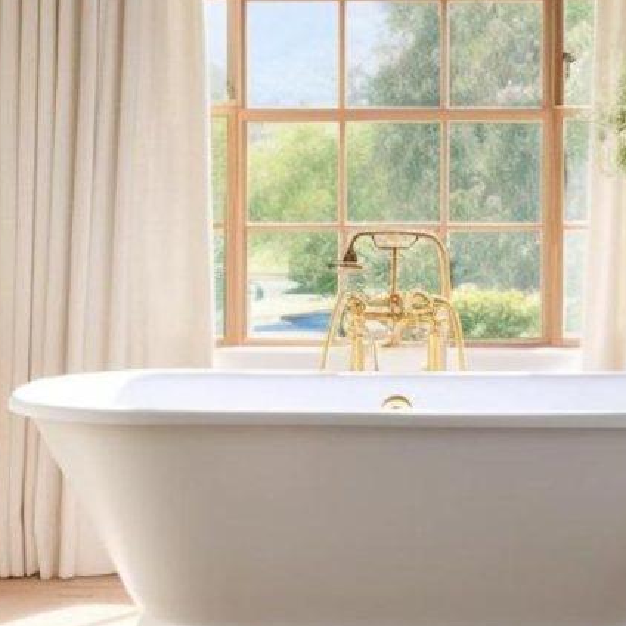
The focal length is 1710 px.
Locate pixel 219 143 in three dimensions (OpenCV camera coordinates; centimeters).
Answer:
(-27, -49, 492)

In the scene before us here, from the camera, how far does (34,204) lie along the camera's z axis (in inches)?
185

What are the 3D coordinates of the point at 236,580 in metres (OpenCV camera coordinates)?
(-0.17, 0.59, 3.91)

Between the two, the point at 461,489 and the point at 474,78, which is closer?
the point at 461,489

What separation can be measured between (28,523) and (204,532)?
113 centimetres

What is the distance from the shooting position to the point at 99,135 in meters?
4.68

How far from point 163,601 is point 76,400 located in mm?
526

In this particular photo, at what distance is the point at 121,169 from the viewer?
15.3 ft

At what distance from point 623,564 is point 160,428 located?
107 centimetres

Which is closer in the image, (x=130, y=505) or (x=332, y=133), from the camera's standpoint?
(x=130, y=505)

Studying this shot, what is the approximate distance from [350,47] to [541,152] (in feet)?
2.04

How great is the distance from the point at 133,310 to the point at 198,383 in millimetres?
383

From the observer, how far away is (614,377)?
445cm

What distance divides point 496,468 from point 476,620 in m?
0.40

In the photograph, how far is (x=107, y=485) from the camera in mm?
3858

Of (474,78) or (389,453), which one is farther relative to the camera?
(474,78)

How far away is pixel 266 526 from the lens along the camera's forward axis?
3.83m

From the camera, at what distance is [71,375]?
14.4ft

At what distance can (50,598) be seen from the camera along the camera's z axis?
183 inches

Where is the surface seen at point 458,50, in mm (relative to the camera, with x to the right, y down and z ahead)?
(416, -748, 4848)

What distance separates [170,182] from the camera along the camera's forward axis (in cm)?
470
